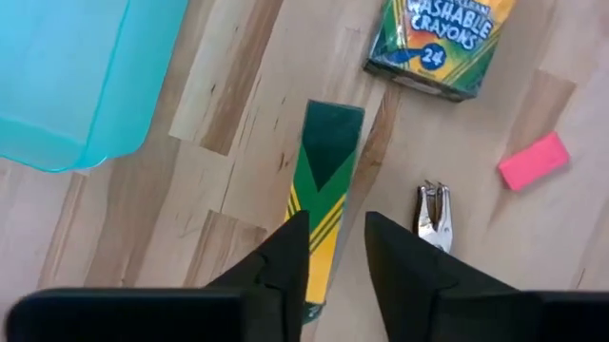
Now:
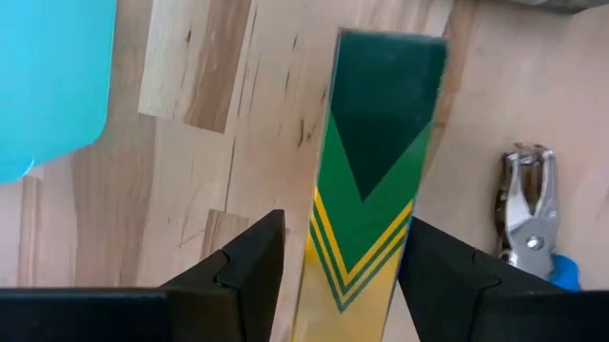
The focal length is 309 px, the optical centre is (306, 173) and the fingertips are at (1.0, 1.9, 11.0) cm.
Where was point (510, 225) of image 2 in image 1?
[421, 236]
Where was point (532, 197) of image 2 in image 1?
[436, 218]
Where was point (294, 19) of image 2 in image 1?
[285, 86]
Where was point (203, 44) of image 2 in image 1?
[222, 93]
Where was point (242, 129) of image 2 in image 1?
[240, 154]
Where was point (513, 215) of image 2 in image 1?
[422, 229]
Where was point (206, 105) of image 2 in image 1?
[218, 135]
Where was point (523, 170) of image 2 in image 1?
[430, 199]
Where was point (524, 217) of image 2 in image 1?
[430, 231]
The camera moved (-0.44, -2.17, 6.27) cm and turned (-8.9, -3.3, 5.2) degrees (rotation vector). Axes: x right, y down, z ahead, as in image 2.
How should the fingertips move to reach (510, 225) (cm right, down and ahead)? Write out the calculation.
Same point in image 1: (421, 236)
Lens distortion: small
Corrected for the turn = (421, 236) rotated by (8.9, 3.3, -5.2) degrees = (443, 177)
Shift in x = 443 - 510 = -67 px
Pixels from centre = 443 - 306 = 137 px
Depth = (focal length * move right - pixels from centre * move ahead) / shift = (309 * (-0.44) - 137 * 6.27) / (-67) = (-135.96 - 858.99) / (-67) = -994.95 / (-67) = 14.9 cm
Right of the camera ~ 10.0 cm
Down from the camera ~ 2.5 cm
Offset = (right, down, depth) - fingertips = (10.0, 2.5, 14.9) - (1.0, 1.9, 11.0) = (9.0, 0.6, 3.9) cm
If I closed now, would that point be between the fingertips? no
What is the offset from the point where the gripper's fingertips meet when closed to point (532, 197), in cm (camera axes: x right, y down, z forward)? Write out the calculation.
Same point in image 1: (436, 218)
Lens distortion: small
Corrected for the turn = (436, 218) rotated by (8.9, 3.3, -5.2) degrees = (458, 157)
Shift in x = 458 - 532 = -74 px
Pixels from centre = 458 - 306 = 152 px
Depth = (focal length * move right - pixels from centre * move ahead) / shift = (309 * (-0.44) - 152 * 6.27) / (-74) = (-135.96 - 953.04) / (-74) = -1089 / (-74) = 14.7 cm
Right of the camera ~ 10.9 cm
Down from the camera ~ 1.1 cm
Offset = (right, down, depth) - fingertips = (10.9, 1.1, 14.7) - (1.0, 1.9, 11.0) = (9.9, -0.8, 3.7) cm
If I closed now, would that point be between the fingertips? no
